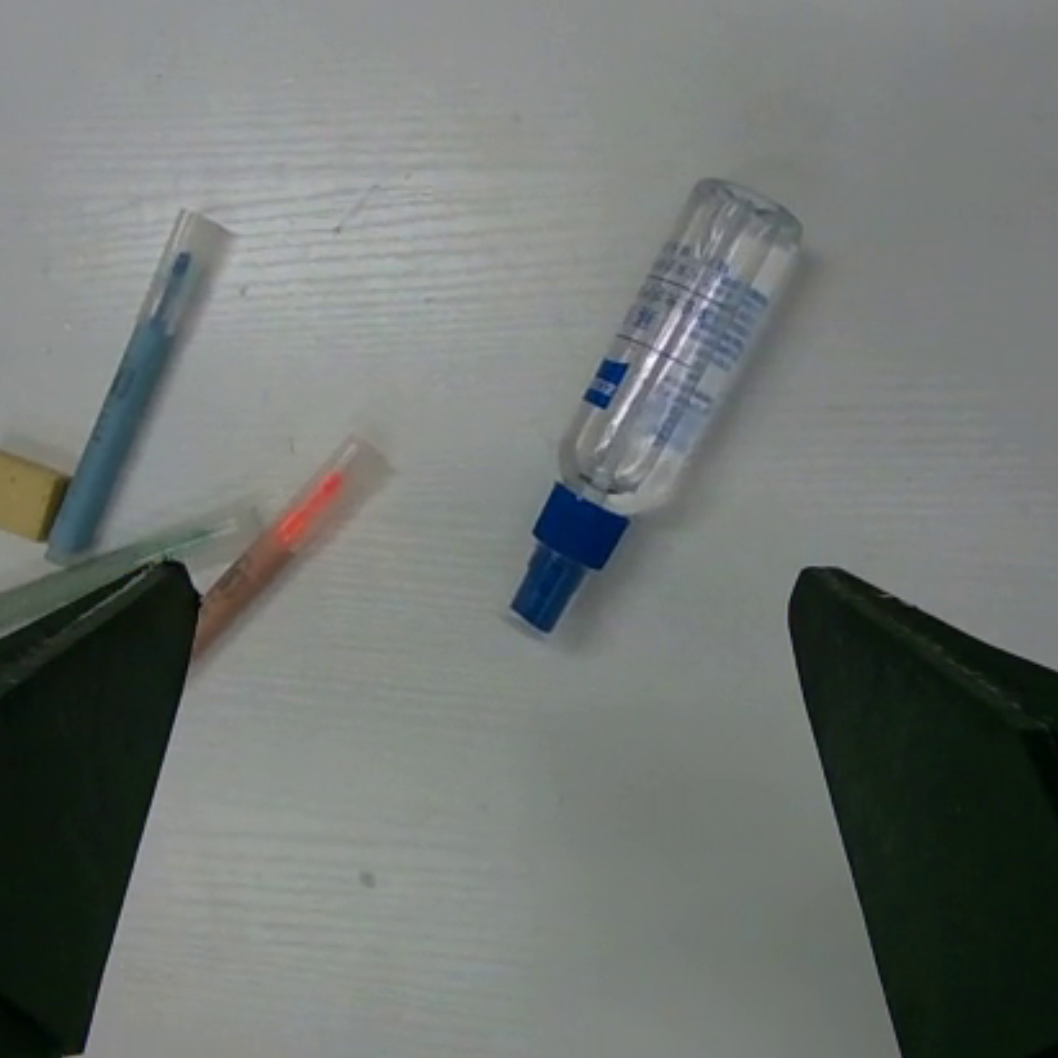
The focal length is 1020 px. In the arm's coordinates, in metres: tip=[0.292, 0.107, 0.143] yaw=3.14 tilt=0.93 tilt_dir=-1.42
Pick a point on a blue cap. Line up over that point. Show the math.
Blue cap: at (580, 529)
Going straight down, the gripper lands at: (585, 550)
Error right in the picture ≈ -0.001 m
Error up in the picture ≈ 0.006 m
Picture right, in the arm's axes = (cos(yaw), sin(yaw)) = (cos(3.14), sin(3.14)) = (-1.000, 0.002)
Picture up, in the arm's axes = (-sin(yaw), cos(yaw)) = (-0.002, -1.000)
Move = error right * picture right + error up * picture up = -0.001 * (-1.000, 0.002) + 0.006 * (-0.002, -1.000) = (0.001, -0.006) m
Goal = tip + move = (0.292, 0.107) + (0.001, -0.006) = (0.293, 0.101) m
Length of the move = sqrt(0.001^2 + (-0.006)^2) = 0.006 m
Already lined up (within 0.02 m)? 0.006 < 0.02, so yes
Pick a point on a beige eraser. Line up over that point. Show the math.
Beige eraser: at (14, 492)
Going straight down, the gripper lands at: (585, 550)
Error right in the picture ≈ -0.182 m
Error up in the picture ≈ 0.018 m
Picture right, in the arm's axes = (cos(yaw), sin(yaw)) = (cos(3.14), sin(3.14)) = (-1.000, 0.002)
Picture up, in the arm's axes = (-sin(yaw), cos(yaw)) = (-0.002, -1.000)
Move = error right * picture right + error up * picture up = -0.182 * (-1.000, 0.002) + 0.018 * (-0.002, -1.000) = (0.182, -0.018) m
Goal = tip + move = (0.292, 0.107) + (0.182, -0.018) = (0.474, 0.089) m
Length of the move = sqrt(0.182^2 + (-0.018)^2) = 0.183 m
Already lined up (within 0.02 m)? 0.183 >= 0.02, so no
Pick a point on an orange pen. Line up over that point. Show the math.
Orange pen: at (292, 531)
Going straight down, the gripper lands at: (585, 550)
Error right in the picture ≈ -0.090 m
Error up in the picture ≈ 0.005 m
Picture right, in the arm's axes = (cos(yaw), sin(yaw)) = (cos(3.14), sin(3.14)) = (-1.000, 0.002)
Picture up, in the arm's axes = (-sin(yaw), cos(yaw)) = (-0.002, -1.000)
Move = error right * picture right + error up * picture up = -0.090 * (-1.000, 0.002) + 0.005 * (-0.002, -1.000) = (0.090, -0.005) m
Goal = tip + move = (0.292, 0.107) + (0.090, -0.005) = (0.382, 0.102) m
Length of the move = sqrt(0.090^2 + (-0.005)^2) = 0.090 m
Already lined up (within 0.02 m)? 0.090 >= 0.02, so no
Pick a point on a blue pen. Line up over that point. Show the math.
Blue pen: at (140, 384)
Going straight down, the gripper lands at: (585, 550)
Error right in the picture ≈ -0.140 m
Error up in the picture ≈ 0.051 m
Picture right, in the arm's axes = (cos(yaw), sin(yaw)) = (cos(3.14), sin(3.14)) = (-1.000, 0.002)
Picture up, in the arm's axes = (-sin(yaw), cos(yaw)) = (-0.002, -1.000)
Move = error right * picture right + error up * picture up = -0.140 * (-1.000, 0.002) + 0.051 * (-0.002, -1.000) = (0.140, -0.051) m
Goal = tip + move = (0.292, 0.107) + (0.140, -0.051) = (0.432, 0.056) m
Length of the move = sqrt(0.140^2 + (-0.051)^2) = 0.149 m
Already lined up (within 0.02 m)? 0.149 >= 0.02, so no
